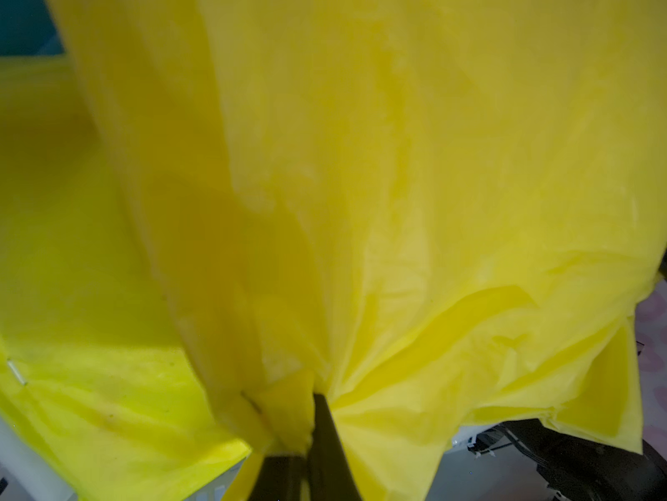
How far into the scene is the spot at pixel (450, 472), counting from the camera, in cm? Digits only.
44.3
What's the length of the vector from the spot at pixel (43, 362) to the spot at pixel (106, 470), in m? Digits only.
0.061
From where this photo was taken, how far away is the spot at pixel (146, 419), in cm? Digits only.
12.6
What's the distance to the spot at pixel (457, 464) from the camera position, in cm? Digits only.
44.2
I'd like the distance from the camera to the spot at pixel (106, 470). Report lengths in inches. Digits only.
4.9
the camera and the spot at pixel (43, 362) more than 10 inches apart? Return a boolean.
False
